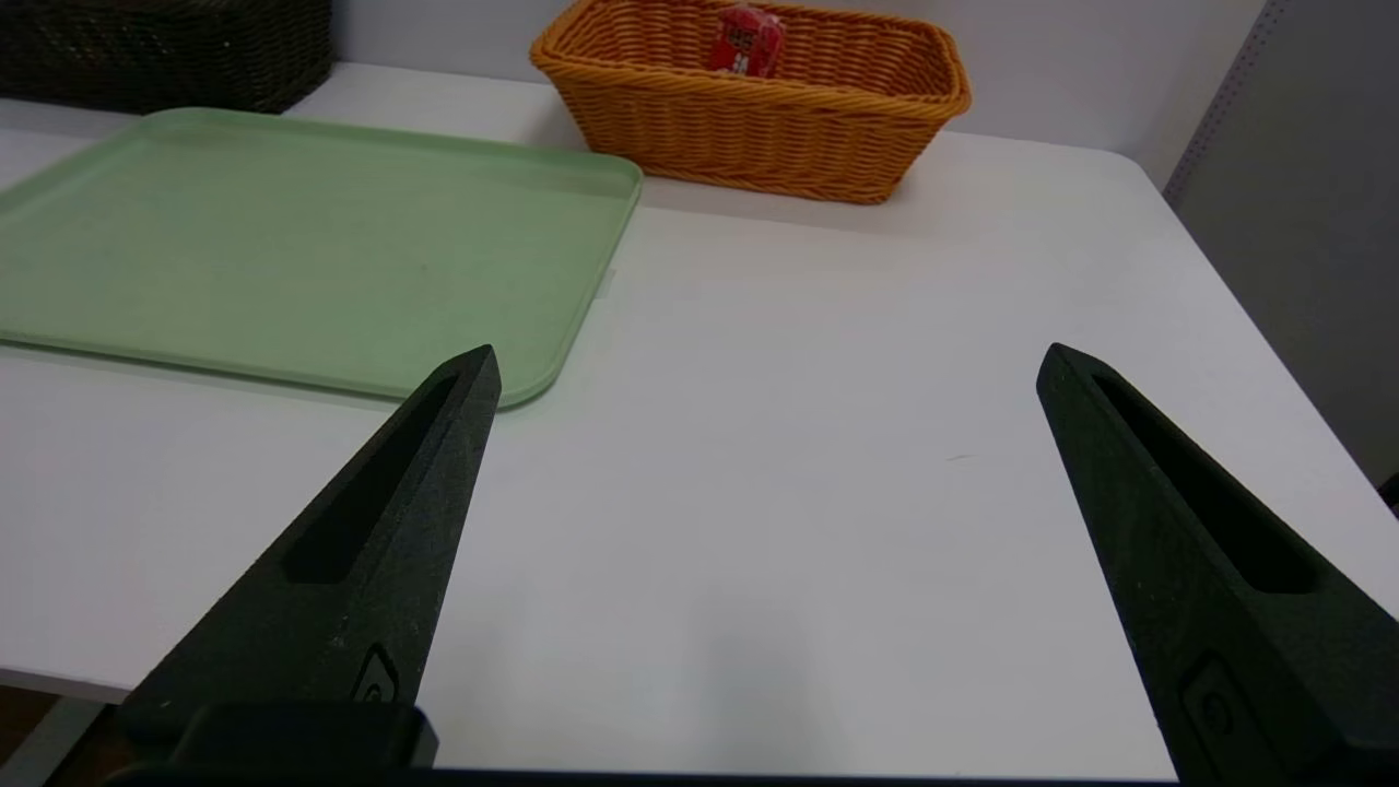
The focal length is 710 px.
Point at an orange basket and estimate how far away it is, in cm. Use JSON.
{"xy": [818, 132], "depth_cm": 46.7}
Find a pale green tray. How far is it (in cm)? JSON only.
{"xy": [308, 253], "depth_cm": 42.1}
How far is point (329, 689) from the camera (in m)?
0.065
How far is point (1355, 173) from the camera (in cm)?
62.0
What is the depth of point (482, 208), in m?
0.470
